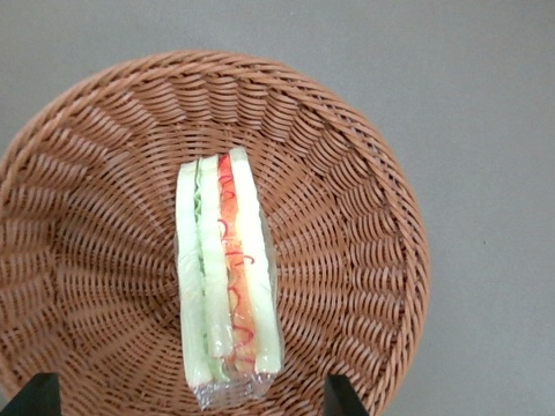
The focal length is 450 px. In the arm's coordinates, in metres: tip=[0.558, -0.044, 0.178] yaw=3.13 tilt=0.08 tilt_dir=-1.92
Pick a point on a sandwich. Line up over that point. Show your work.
Sandwich: pixel (229, 281)
Where the gripper would land: (200, 332)
Error right in the image ≈ 0.015 m
Error up in the image ≈ 0.022 m
Image right, in the arm's axes = (cos(yaw), sin(yaw)) = (cos(3.13), sin(3.13)) = (-1.000, 0.012)
Image up, in the arm's axes = (-sin(yaw), cos(yaw)) = (-0.012, -1.000)
Move = error right × image right + error up × image up = 0.015 × (-1.000, 0.012) + 0.022 × (-0.012, -1.000) = (-0.015, -0.022) m
Target = tip + move = (0.558, -0.044) + (-0.015, -0.022) = (0.543, -0.066) m
Distance to move = √((-0.015)² + (-0.022)²) = 0.027 m
Lined up already (within 0.02 m)? 0.027 ≥ 0.02, so no
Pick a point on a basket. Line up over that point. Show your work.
Basket: pixel (75, 195)
Where the gripper would land: (200, 332)
Error right in the image ≈ -0.092 m
Error up in the image ≈ 0.068 m
Image right, in the arm's axes = (cos(yaw), sin(yaw)) = (cos(3.13), sin(3.13)) = (-1.000, 0.012)
Image up, in the arm's axes = (-sin(yaw), cos(yaw)) = (-0.012, -1.000)
Move = error right × image right + error up × image up = -0.092 × (-1.000, 0.012) + 0.068 × (-0.012, -1.000) = (0.091, -0.069) m
Target = tip + move = (0.558, -0.044) + (0.091, -0.069) = (0.649, -0.113) m
Distance to move = √(0.091² + (-0.069)²) = 0.114 m
Lined up already (within 0.02 m)? 0.114 ≥ 0.02, so no
